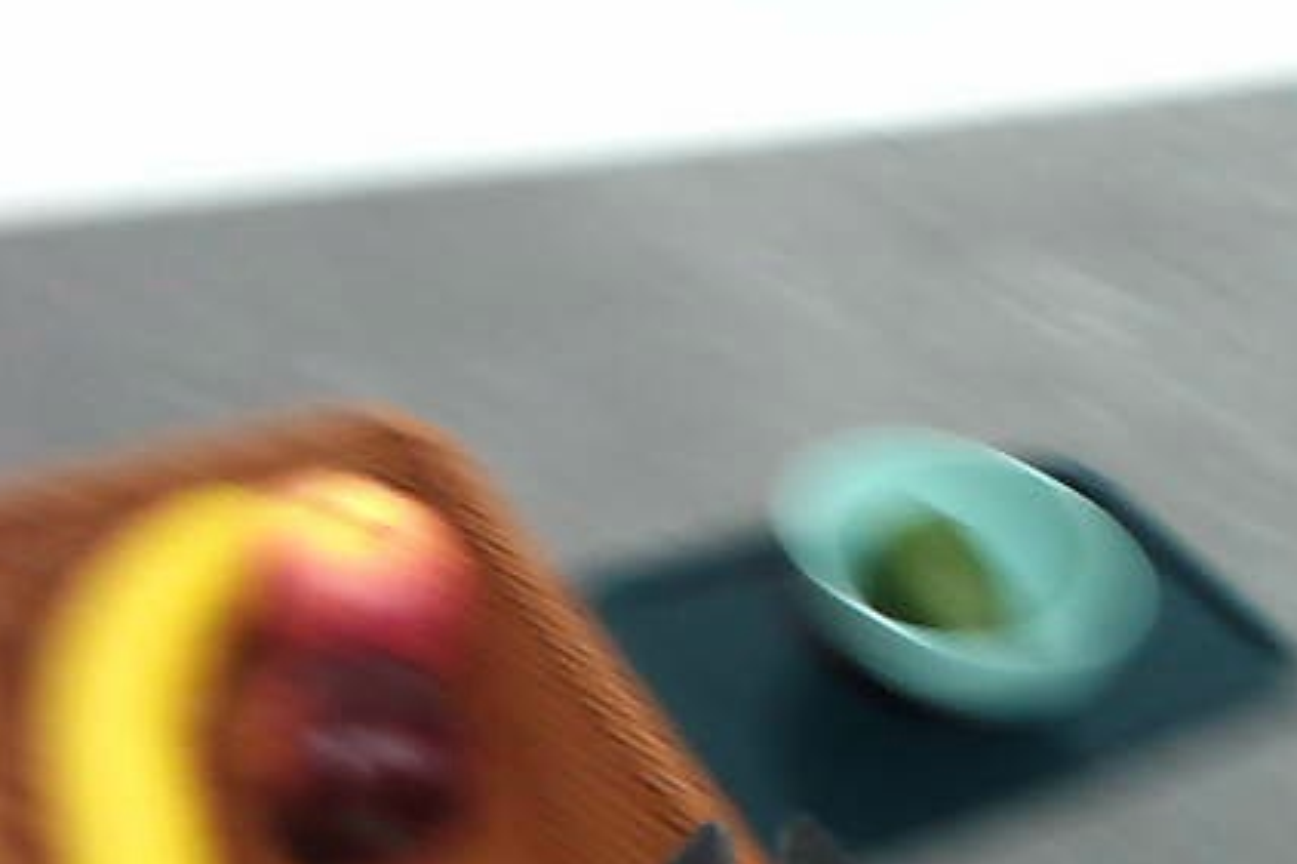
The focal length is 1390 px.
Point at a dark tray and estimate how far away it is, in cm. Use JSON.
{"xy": [785, 724], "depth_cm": 51.4}
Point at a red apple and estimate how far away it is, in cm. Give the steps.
Location: (370, 570)
Endpoints: (267, 549), (475, 586)
Size in pixels = sqrt((475 - 267)^2 + (586 - 549)^2) = 211 px
True size: about 7.2 cm
Depth = focal length * true size / size in pixels = 1390 * 7.2 / 211 = 47.4 cm
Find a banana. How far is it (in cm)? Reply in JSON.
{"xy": [136, 641], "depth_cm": 44.5}
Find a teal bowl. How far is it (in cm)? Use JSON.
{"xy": [1080, 585], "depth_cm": 53.0}
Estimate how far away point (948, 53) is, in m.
0.975
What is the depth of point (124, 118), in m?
0.751
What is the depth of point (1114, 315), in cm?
78.4
